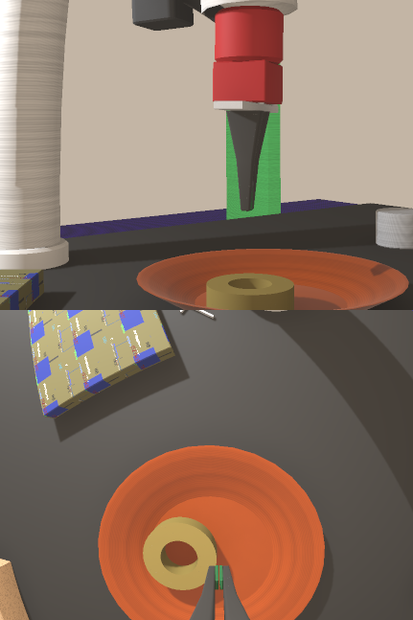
The additional distance from the camera to the surface at (7, 538), beyond the surface at (381, 375), is 4 cm.
In this image, the depth of the box @ (90, 338) is roughly 20 cm.
From the lens, the plate @ (242, 528) is about 21 cm away.
The surface at (0, 448) is at a depth of 23 cm.
The distance from the camera to the surface at (67, 326) is 20 cm.
